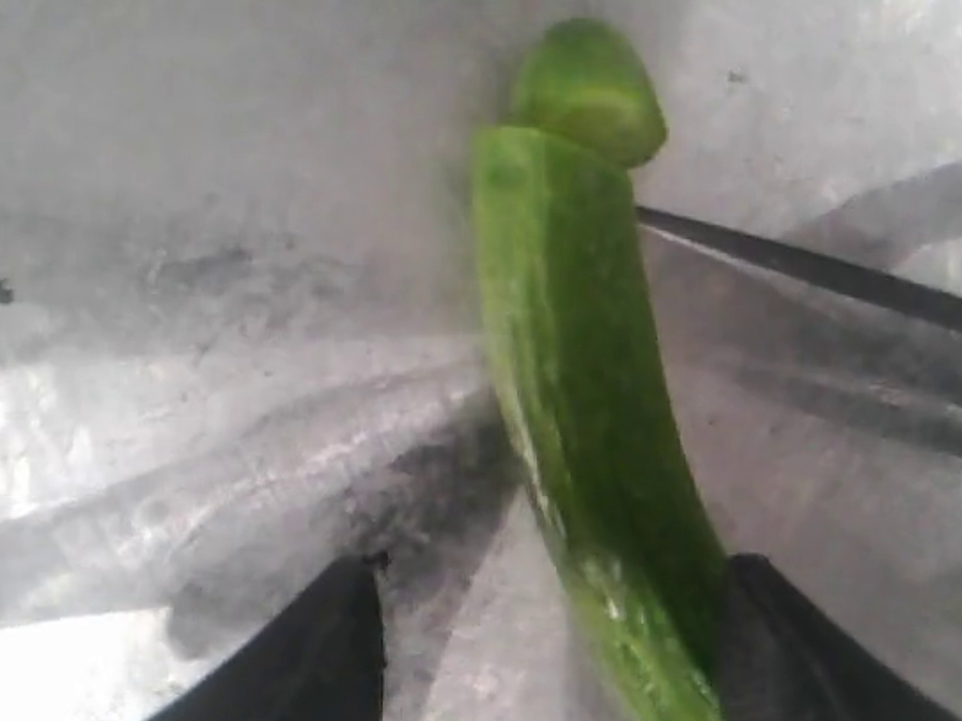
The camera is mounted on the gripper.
Q: how far are the fingertips from the black blade at (863, 286)?
1) 8.3 centimeters 2) 13.8 centimeters
1)

